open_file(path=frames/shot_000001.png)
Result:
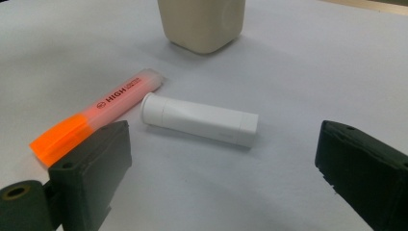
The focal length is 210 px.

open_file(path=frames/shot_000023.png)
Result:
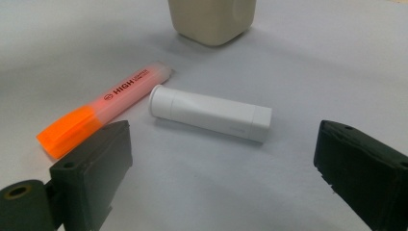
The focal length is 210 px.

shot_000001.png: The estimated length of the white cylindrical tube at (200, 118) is 8.7 cm.
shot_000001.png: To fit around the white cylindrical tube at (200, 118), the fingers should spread 2.4 cm.
